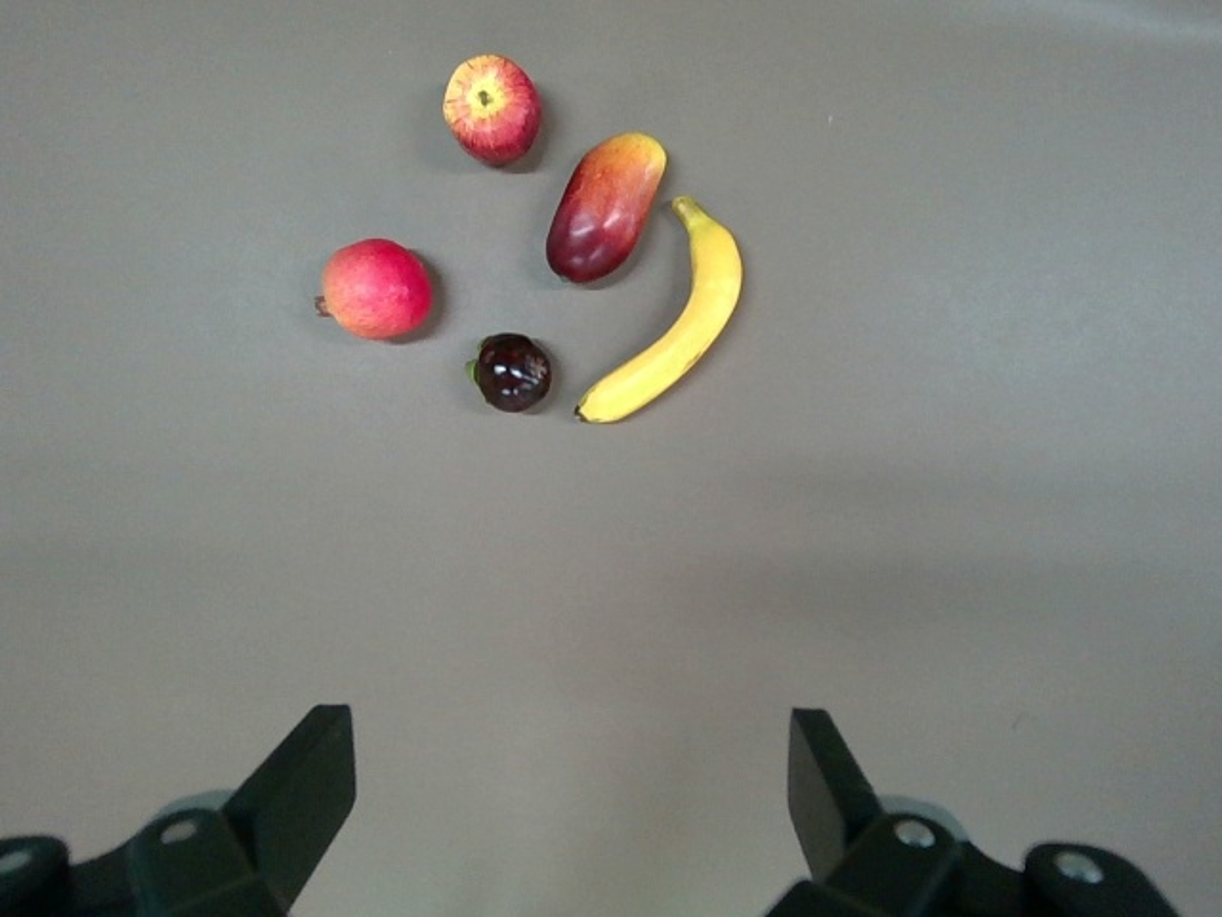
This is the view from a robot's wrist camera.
Toward the red-and-yellow mango-like fruit at (x=604, y=209), the banana must move in the image in this vertical direction: up.
Toward the apple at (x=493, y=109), the banana must move in the image in this vertical direction: up.
